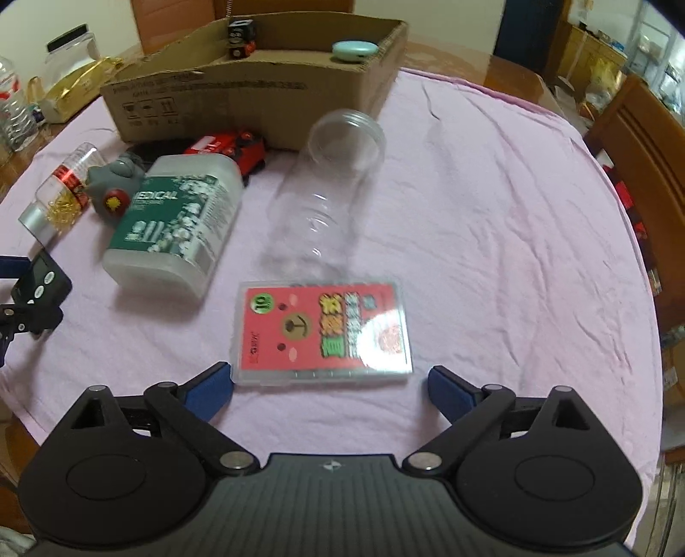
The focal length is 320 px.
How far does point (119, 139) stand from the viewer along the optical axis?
257mm

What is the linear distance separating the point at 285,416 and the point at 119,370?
0.329ft

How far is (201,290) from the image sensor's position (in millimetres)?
157

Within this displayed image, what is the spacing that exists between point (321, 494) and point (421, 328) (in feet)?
0.418

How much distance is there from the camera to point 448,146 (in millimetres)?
242

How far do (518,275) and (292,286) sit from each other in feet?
0.460

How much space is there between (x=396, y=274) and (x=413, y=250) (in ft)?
0.070

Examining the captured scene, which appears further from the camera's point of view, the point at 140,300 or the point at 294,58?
the point at 294,58

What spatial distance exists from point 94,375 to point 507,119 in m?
0.434

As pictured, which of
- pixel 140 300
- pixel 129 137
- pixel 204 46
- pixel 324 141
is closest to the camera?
pixel 140 300

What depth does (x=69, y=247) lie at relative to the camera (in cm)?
18.9

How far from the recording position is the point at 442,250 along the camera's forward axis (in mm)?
188

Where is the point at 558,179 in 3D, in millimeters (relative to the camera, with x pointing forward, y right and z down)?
(228, 210, -107)

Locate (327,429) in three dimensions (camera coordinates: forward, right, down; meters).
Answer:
(0.138, -0.003, 0.062)

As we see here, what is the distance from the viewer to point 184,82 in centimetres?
18.1

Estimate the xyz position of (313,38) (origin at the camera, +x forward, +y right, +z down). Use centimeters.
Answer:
(32.1, -2.7, -34.0)

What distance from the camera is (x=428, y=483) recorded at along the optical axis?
0.162 feet

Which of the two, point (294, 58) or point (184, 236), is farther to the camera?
point (294, 58)

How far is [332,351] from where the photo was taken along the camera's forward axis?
14.7 cm

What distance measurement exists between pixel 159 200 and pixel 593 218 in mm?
333

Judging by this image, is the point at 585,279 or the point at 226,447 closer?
the point at 226,447

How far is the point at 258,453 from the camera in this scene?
13.1 cm

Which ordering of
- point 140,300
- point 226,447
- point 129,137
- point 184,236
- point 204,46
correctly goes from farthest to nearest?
point 204,46 > point 129,137 > point 140,300 > point 184,236 > point 226,447
